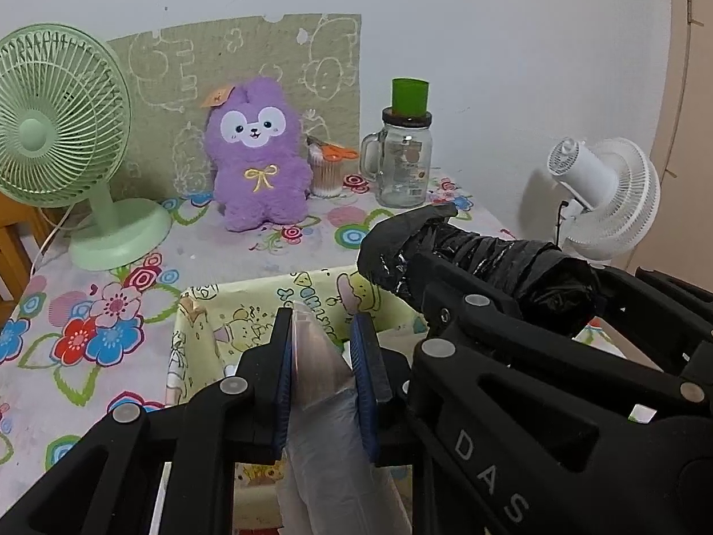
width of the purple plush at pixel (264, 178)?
Close to 12.1 cm.
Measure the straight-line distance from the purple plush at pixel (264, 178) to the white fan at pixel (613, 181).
Close to 69.4 cm.
